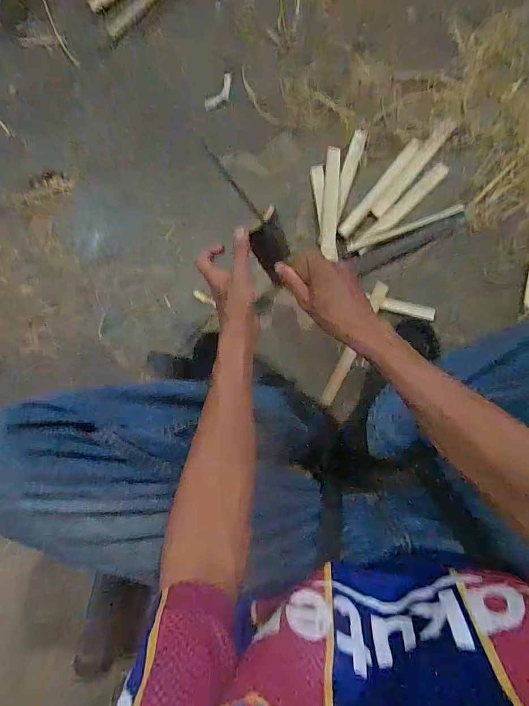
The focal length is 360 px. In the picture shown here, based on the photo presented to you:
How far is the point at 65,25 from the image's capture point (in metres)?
0.716

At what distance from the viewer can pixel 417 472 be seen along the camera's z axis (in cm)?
37.4

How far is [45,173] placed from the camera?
0.715 meters

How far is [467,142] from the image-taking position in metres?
0.646

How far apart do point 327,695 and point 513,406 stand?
337 mm

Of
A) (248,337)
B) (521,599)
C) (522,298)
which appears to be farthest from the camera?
(522,298)

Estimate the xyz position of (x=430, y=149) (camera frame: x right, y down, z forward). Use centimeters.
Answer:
(30.0, -36.6, 65.1)

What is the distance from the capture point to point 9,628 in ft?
2.417

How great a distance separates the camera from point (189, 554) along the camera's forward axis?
0.963 feet

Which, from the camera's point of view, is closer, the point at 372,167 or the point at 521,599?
the point at 521,599

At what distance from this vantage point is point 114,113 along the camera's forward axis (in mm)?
694

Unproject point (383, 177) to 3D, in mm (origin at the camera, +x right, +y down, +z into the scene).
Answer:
(218, -321, 659)

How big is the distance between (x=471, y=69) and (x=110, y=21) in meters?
0.689

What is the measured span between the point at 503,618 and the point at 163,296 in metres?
0.637

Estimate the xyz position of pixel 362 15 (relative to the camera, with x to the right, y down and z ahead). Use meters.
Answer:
(0.185, -0.639, 0.683)

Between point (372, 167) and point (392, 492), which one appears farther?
point (372, 167)

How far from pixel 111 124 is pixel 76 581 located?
960 mm

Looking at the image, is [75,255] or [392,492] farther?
[75,255]

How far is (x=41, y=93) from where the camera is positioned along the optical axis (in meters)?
0.714

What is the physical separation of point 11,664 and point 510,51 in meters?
1.489

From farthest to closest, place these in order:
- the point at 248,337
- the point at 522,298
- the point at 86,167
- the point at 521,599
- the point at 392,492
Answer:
the point at 86,167
the point at 522,298
the point at 248,337
the point at 392,492
the point at 521,599

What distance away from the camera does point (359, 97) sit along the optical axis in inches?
26.61

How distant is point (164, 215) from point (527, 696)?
0.745 m
